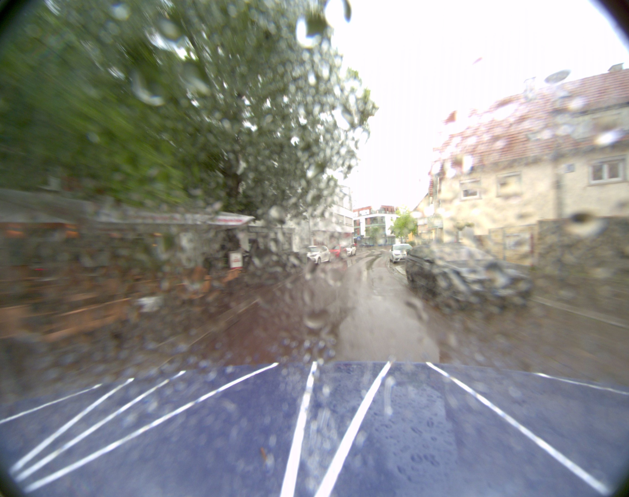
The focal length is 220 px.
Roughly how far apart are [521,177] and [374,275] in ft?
34.8

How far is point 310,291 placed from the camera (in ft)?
26.4

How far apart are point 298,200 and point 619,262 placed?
42.5ft

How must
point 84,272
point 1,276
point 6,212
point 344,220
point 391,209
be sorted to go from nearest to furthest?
point 6,212 → point 1,276 → point 84,272 → point 344,220 → point 391,209

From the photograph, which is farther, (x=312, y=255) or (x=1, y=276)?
(x=312, y=255)

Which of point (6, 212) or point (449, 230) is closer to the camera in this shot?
point (6, 212)

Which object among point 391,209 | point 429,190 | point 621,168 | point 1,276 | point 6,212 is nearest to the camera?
point 6,212

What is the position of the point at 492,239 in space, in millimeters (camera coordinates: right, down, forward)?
(9637, -614, 12057)

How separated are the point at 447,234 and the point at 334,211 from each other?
17015 mm

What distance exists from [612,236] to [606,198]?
585cm

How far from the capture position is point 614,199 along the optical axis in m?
11.0

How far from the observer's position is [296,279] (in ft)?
35.0

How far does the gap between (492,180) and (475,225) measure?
3046 mm

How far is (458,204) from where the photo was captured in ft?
46.7

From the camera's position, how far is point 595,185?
11.3m

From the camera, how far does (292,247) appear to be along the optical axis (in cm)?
2141

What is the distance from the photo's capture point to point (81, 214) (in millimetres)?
5139

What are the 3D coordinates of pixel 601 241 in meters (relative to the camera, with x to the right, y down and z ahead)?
(10.11, -0.34, 7.81)

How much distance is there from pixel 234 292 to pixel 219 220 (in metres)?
2.70

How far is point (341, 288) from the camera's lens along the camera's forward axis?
8.05 meters

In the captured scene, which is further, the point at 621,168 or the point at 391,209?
the point at 391,209

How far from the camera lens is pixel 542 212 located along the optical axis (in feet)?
40.4

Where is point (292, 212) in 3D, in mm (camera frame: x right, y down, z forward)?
(-1340, -2216, 12752)
